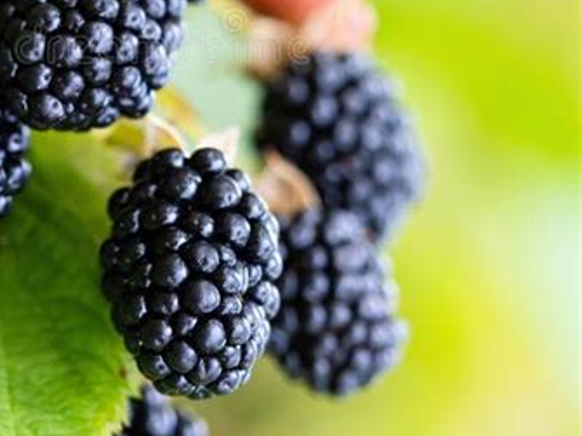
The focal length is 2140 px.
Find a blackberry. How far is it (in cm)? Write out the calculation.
Pixel: (191, 271)
Edges: (179, 150), (202, 396)
Span in pixels = √((202 − 179)² + (396 − 150)²) = 247 px
Physical span ≈ 2.4 cm
Depth = focal length × physical span / span in pixels = 2140 × 2.4 / 247 = 20.8 cm
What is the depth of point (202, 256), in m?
0.208
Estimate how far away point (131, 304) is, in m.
0.211
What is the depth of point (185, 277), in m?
0.208
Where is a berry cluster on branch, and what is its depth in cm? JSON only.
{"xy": [131, 33], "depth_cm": 21.5}
